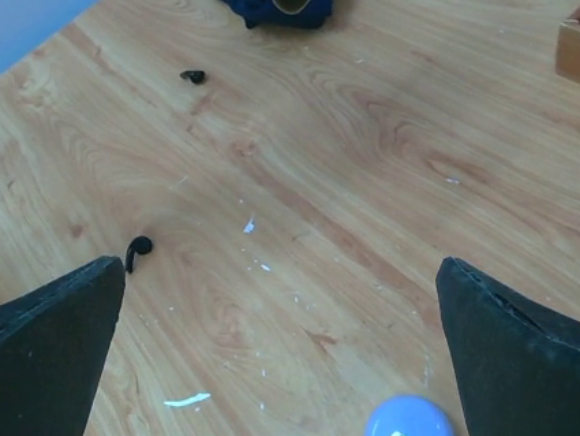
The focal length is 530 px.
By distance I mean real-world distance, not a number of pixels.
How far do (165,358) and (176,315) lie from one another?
33 millimetres

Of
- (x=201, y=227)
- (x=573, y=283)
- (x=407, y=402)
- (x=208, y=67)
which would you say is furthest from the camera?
(x=208, y=67)

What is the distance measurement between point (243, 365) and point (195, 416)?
44mm

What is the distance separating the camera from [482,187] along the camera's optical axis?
376 millimetres

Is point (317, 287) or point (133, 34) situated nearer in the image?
point (317, 287)

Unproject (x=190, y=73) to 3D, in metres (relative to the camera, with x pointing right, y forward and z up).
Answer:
(-0.103, 0.550, 0.151)

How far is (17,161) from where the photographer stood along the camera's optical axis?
0.58m

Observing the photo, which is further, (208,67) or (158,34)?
(158,34)

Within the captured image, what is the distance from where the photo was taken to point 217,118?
50.9 cm

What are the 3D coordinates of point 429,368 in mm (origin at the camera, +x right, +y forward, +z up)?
(84, 321, -91)

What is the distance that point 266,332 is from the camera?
1.213ft

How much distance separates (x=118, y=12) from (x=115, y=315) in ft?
2.10

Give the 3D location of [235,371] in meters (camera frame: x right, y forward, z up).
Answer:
(-0.037, 0.362, -0.103)

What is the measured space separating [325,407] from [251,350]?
66 millimetres

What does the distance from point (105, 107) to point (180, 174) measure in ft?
0.53

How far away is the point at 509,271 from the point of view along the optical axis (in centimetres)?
33.7

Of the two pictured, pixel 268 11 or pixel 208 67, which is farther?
pixel 208 67

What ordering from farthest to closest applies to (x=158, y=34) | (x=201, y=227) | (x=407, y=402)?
(x=158, y=34) > (x=201, y=227) > (x=407, y=402)

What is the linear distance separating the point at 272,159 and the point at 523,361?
0.38 metres

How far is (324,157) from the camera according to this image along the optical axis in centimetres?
43.9

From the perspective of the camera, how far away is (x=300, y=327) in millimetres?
364

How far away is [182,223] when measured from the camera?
0.45m

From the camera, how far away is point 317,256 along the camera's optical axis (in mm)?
390
